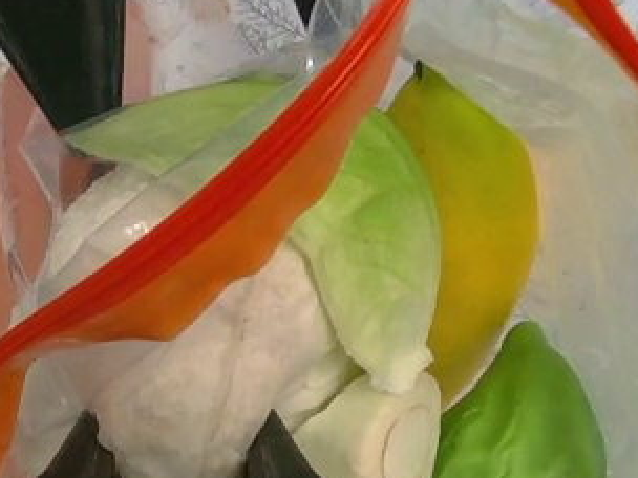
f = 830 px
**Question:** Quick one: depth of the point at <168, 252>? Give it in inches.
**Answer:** 4.3

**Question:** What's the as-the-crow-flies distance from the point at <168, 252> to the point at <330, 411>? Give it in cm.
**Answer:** 4.2

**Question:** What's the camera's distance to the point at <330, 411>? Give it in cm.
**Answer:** 13.3

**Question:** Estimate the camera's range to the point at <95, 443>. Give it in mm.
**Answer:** 114

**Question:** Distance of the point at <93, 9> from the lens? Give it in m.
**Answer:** 0.147

